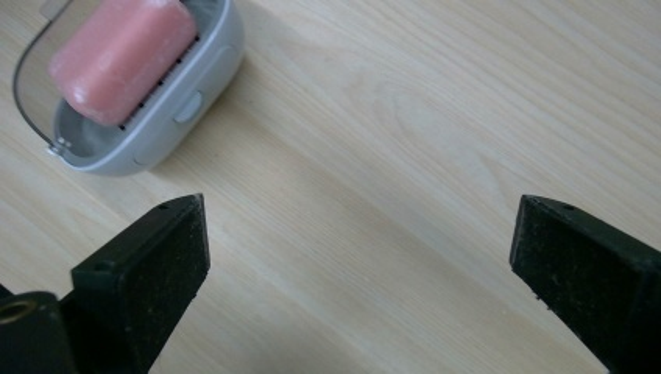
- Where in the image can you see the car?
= No car in this image
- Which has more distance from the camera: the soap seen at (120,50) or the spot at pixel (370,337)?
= spot at pixel (370,337)
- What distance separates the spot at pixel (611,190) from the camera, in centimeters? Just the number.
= 22.0
